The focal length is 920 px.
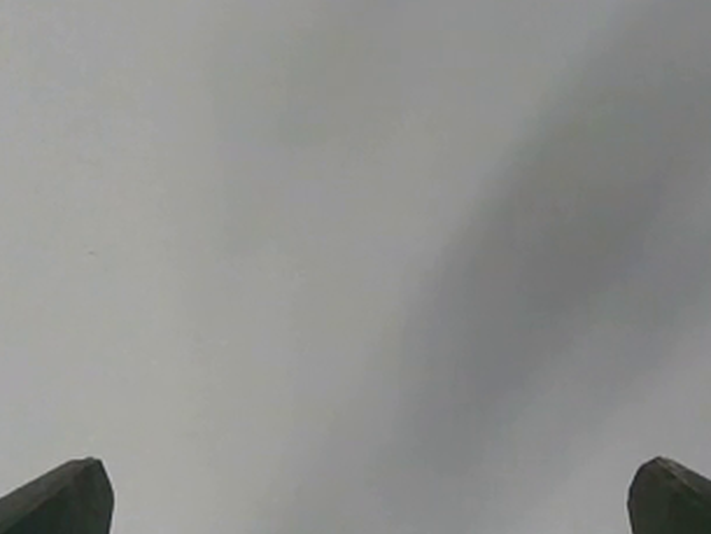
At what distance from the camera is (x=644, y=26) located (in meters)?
0.26

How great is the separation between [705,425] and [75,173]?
213 mm

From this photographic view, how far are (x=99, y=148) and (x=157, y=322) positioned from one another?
0.06 m

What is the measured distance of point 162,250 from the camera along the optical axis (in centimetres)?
30.0

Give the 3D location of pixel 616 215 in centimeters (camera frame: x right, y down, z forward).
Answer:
(7.5, -1.4, 26.4)

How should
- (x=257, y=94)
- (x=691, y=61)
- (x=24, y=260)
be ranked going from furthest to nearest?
(x=24, y=260) > (x=257, y=94) > (x=691, y=61)

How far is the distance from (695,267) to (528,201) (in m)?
0.05

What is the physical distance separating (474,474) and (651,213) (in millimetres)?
95

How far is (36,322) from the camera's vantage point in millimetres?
315

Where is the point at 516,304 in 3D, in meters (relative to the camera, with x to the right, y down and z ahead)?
(0.048, 0.011, 0.273)

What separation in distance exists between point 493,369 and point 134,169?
5.16 inches

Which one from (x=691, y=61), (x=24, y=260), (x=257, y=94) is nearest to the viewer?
(x=691, y=61)

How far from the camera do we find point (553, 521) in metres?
0.28

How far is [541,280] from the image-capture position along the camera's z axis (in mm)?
271

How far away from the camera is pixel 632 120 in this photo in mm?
260

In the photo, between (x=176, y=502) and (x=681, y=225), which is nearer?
(x=681, y=225)

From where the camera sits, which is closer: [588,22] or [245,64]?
[588,22]

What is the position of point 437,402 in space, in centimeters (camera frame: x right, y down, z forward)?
(2.6, 4.2, 28.3)

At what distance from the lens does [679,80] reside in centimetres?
25.6

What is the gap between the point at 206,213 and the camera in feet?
0.97

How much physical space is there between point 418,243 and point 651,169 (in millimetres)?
70

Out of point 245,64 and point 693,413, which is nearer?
point 693,413

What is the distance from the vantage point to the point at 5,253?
1.031 feet
